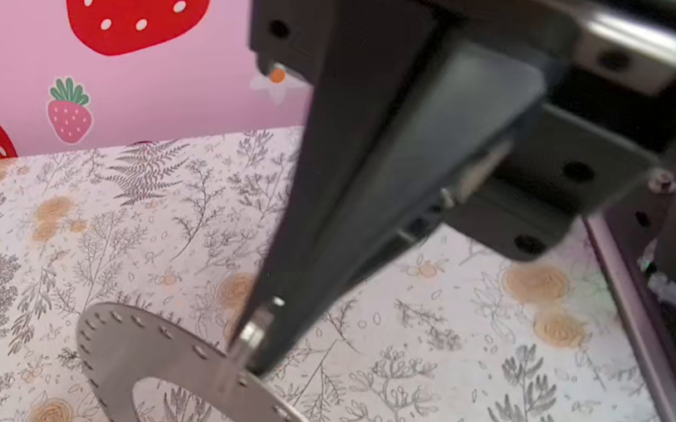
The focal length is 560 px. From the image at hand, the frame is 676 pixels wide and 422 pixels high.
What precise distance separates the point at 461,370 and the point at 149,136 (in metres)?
0.500

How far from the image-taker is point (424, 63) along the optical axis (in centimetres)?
13.2

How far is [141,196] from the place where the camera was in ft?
1.885

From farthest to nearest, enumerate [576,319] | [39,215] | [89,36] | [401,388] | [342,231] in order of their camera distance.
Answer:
[89,36] > [39,215] > [576,319] > [401,388] > [342,231]

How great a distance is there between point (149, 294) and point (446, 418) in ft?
0.793

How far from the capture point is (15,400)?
37.3 cm

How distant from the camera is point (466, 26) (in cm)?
13.1

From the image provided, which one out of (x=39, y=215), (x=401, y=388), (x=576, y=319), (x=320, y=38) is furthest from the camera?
(x=39, y=215)

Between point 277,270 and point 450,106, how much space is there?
0.148 ft

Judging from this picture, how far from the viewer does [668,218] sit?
1.375 feet

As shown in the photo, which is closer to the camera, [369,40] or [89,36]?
[369,40]

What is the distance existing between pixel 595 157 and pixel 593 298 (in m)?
0.312

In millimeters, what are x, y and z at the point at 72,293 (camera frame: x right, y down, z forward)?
(-237, 69, 464)

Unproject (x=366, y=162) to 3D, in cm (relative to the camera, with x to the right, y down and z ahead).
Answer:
(0.4, -0.9, 12.8)

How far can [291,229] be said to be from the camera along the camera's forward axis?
4.98 inches

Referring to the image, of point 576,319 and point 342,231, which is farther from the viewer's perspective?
point 576,319

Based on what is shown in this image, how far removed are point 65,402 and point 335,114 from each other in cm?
34.9

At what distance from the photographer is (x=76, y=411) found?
0.366 m

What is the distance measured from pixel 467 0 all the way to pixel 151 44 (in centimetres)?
60.0

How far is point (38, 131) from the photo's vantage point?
72.6 centimetres

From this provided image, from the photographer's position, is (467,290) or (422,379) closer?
(422,379)

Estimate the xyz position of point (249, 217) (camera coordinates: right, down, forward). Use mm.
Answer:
(-84, 6, 536)

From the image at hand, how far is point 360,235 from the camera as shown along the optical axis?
12.6cm
